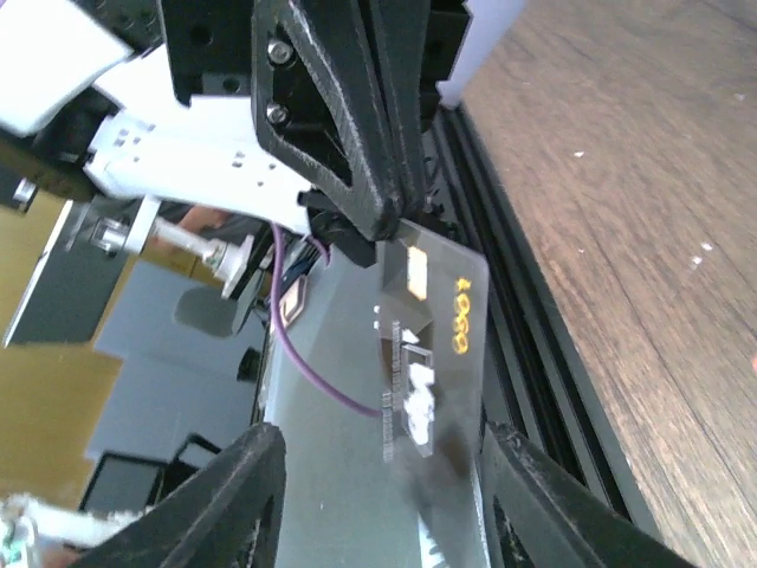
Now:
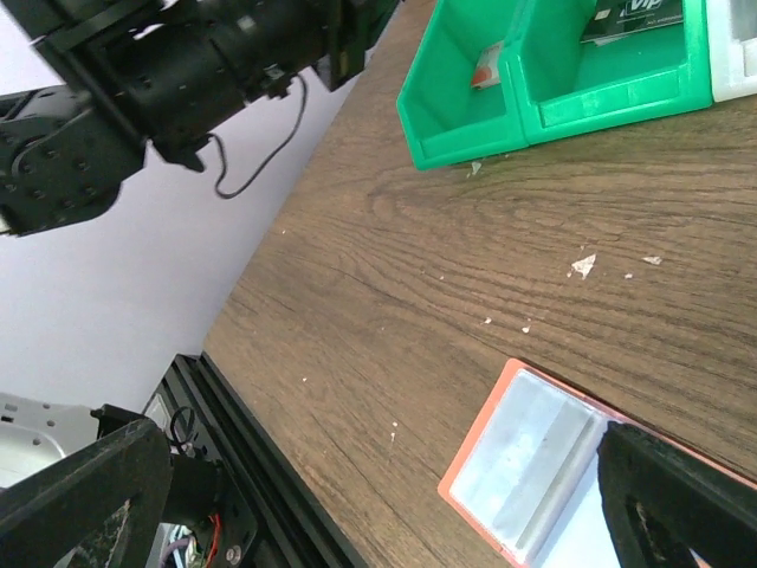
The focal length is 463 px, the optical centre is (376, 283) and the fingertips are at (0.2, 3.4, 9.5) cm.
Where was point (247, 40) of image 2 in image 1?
out of view
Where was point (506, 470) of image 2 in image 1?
out of view
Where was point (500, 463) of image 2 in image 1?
out of view
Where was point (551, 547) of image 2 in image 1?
out of view
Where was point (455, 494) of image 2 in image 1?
out of view
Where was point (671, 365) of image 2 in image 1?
out of view
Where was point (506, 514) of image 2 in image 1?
out of view
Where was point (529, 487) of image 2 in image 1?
out of view
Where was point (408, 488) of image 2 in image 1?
[696, 337]
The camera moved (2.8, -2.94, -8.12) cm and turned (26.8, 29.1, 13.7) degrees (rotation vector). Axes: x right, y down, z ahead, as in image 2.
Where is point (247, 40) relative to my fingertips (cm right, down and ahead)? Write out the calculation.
In image 1: out of view, so can't triangulate
Depth ≈ 23.9 cm
Right of the camera ≈ -6.7 cm
Down from the camera ≈ -12.7 cm
From the fingertips = (right, down, depth) − fingertips = (-6.7, -12.7, 23.9) − (0.2, 3.4, 9.5) = (-6.9, -16.1, 14.4) cm
If I closed now, would that point be between the fingertips? no
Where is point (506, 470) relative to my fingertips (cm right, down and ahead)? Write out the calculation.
In image 1: out of view, so can't triangulate
Depth ≈ 27.9 cm
Right of the camera = (x − centre x) × depth / focal length = (506 − 376) × 27.9 / 463 = 7.8 cm
Down from the camera = (y − centre y) × depth / focal length = (470 − 283) × 27.9 / 463 = 11.3 cm
From the fingertips = (right, down, depth) − fingertips = (7.8, 11.3, 27.9) − (0.2, 3.4, 9.5) = (7.6, 7.9, 18.4) cm
If I closed now, would that point be between the fingertips? no
